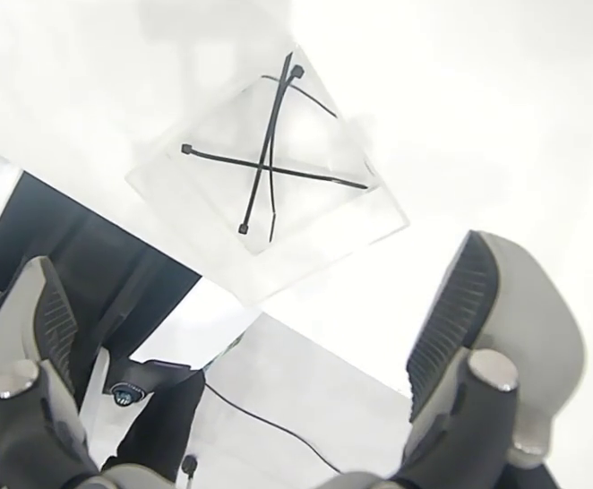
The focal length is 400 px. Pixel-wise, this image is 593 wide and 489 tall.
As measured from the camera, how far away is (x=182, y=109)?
0.190m

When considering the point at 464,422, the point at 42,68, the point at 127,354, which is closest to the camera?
the point at 464,422

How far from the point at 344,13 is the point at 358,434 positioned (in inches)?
58.70

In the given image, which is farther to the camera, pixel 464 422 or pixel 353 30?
pixel 353 30

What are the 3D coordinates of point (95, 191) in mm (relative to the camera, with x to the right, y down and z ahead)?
(-115, -30, 211)

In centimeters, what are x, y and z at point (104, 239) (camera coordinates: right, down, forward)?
(-31.1, -0.8, 60.4)

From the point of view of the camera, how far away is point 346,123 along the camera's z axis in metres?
0.198

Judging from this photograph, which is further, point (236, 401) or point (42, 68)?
point (236, 401)

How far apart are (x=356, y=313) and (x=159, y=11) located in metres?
0.203

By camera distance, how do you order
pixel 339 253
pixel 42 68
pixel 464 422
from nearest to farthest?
pixel 464 422
pixel 42 68
pixel 339 253

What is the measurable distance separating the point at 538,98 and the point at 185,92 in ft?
0.536

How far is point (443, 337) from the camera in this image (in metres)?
0.096

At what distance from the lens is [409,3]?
0.172 meters

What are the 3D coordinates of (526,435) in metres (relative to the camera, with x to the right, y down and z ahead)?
(0.041, 0.035, 0.081)

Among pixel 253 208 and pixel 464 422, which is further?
pixel 253 208

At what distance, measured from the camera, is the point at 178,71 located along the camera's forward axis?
0.181 meters

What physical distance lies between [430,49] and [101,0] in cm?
14.7

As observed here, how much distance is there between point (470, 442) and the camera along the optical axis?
7.2cm

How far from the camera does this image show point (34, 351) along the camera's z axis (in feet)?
0.273

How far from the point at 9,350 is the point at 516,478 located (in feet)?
0.349

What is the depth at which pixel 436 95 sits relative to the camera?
0.634ft

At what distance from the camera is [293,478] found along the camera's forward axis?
5.197 feet

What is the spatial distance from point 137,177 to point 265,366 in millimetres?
1128
